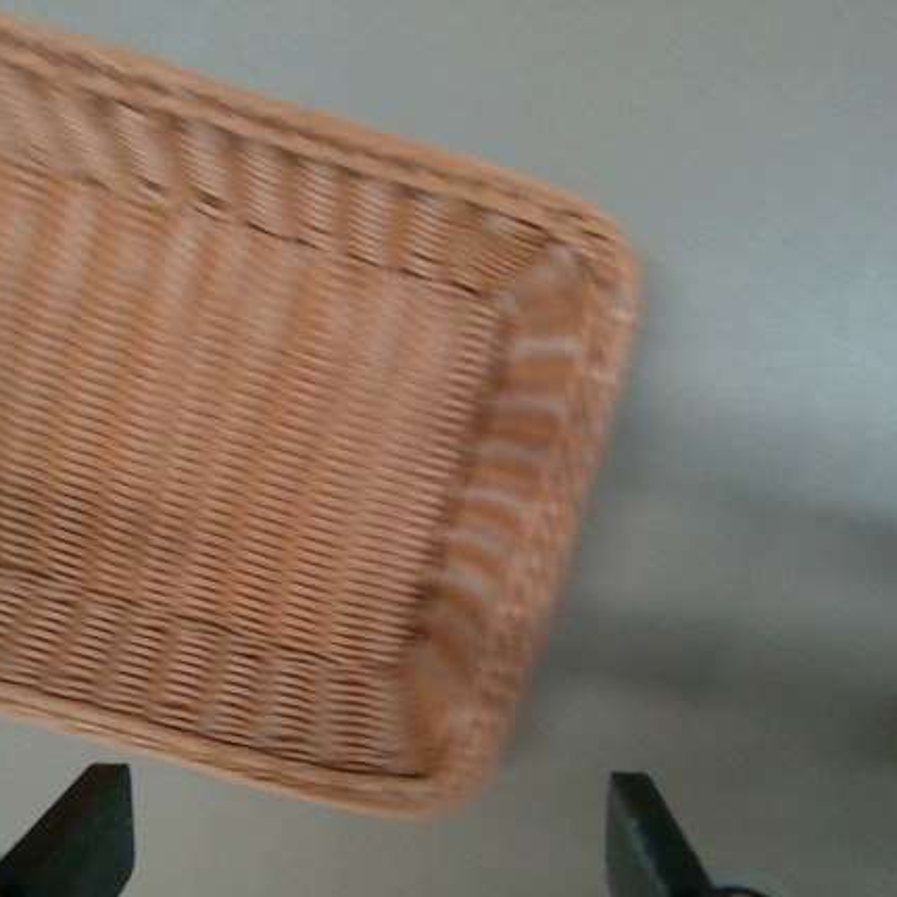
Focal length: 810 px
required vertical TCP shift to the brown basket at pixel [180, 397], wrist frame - up: 94 millimeters
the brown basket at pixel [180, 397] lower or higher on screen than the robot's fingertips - higher
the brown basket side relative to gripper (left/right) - left
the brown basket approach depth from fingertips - 187 millimeters
